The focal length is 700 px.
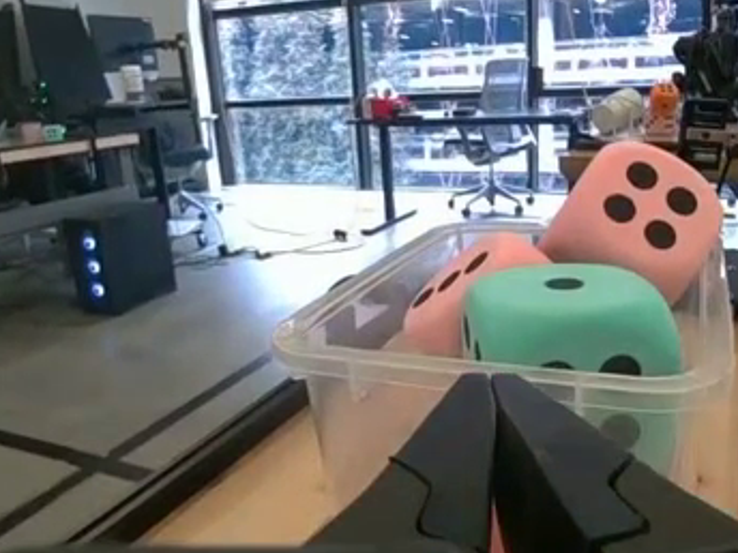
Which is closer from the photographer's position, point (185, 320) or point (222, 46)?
point (185, 320)

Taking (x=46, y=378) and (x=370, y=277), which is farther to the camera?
(x=46, y=378)

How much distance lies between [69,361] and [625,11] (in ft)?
13.245

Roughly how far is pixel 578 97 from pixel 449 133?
96.3 cm

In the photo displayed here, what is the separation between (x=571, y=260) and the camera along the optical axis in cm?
36.2

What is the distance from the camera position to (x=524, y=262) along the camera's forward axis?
0.343 metres

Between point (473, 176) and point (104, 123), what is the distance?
2.500m

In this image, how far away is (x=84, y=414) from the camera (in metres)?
2.570

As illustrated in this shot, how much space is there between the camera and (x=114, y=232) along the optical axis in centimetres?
363.3

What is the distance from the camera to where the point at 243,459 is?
19.48 inches

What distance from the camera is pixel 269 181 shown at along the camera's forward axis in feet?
19.670

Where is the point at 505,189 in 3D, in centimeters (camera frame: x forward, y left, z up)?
(497.6, -99.4, 62.8)

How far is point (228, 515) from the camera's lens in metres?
0.434

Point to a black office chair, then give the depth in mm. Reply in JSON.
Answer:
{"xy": [496, 106], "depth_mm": 4881}

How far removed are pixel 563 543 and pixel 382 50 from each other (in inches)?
219.62

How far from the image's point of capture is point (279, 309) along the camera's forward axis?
356.1 cm

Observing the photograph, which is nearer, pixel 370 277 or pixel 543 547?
pixel 543 547

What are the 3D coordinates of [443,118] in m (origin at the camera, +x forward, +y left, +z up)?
(4.956, -0.538, 1.127)
